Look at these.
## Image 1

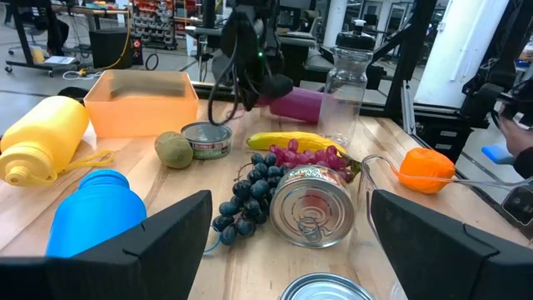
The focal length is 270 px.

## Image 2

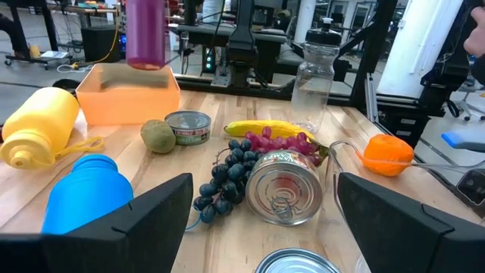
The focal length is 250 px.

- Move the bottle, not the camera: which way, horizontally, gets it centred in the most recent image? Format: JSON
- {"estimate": "right"}
